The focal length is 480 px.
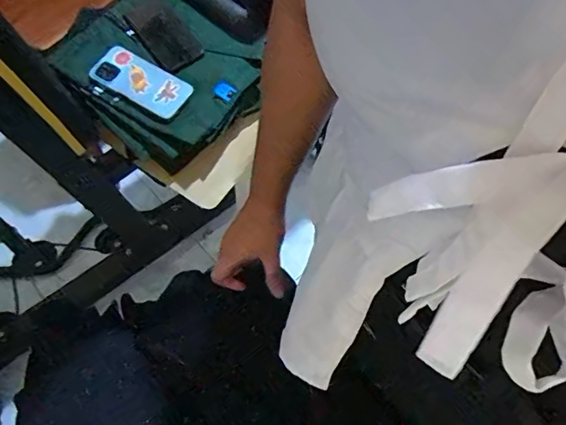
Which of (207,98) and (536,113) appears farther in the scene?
(207,98)

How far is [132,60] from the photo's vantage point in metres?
0.850

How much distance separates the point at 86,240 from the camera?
1.399 metres

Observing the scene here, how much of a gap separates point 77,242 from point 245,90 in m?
0.844

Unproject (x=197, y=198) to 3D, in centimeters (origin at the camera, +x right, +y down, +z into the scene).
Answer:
(-14.9, -2.8, 86.6)

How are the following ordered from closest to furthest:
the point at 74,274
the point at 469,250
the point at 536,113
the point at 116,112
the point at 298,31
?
the point at 536,113, the point at 469,250, the point at 298,31, the point at 116,112, the point at 74,274

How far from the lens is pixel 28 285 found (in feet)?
4.375

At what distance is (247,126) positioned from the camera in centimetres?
90.1

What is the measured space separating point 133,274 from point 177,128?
0.660 meters

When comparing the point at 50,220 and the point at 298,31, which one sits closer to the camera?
the point at 298,31

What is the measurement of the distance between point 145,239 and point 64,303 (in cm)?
25.0

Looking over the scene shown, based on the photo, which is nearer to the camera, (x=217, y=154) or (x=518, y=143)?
(x=518, y=143)

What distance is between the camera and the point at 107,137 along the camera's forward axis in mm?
847

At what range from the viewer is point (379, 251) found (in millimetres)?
268

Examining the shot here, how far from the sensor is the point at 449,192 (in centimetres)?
14.3

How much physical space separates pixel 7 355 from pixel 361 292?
3.921 feet

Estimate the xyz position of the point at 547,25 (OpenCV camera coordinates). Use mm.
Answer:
(69, -49, 118)

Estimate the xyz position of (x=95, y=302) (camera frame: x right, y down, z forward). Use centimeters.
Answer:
(-49.0, 23.2, 132.8)

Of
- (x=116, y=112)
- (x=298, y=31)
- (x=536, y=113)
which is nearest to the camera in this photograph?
(x=536, y=113)

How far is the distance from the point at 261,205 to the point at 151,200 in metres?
1.023

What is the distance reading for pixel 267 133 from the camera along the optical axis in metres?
0.551

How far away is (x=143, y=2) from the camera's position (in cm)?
89.8

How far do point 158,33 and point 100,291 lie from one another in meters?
0.727
